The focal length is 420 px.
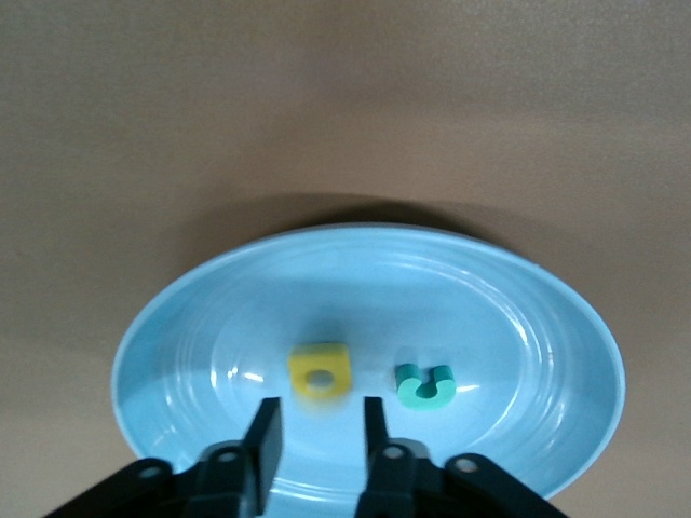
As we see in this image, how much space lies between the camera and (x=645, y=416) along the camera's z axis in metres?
0.200

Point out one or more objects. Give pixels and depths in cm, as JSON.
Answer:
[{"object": "blue plate", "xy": [519, 312], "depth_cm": 15.1}]

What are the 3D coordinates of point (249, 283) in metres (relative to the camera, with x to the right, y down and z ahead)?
(-0.035, 0.007, 0.147)

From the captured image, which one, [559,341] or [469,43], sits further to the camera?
[559,341]

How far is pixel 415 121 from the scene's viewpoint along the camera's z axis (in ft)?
0.400

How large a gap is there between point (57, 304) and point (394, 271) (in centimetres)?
13.4

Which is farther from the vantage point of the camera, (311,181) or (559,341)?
(559,341)

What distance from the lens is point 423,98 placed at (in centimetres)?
11.8

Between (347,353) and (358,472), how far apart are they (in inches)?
3.59

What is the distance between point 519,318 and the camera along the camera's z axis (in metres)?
0.154

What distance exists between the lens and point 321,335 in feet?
0.540

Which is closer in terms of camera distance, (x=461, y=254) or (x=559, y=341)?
(x=461, y=254)

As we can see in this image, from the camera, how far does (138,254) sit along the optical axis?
0.150 meters

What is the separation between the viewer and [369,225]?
0.128m

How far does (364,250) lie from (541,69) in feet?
0.238

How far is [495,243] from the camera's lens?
145 mm

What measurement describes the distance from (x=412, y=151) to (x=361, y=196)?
0.022 meters

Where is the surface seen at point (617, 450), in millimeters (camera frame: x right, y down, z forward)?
(141, 98, 217)
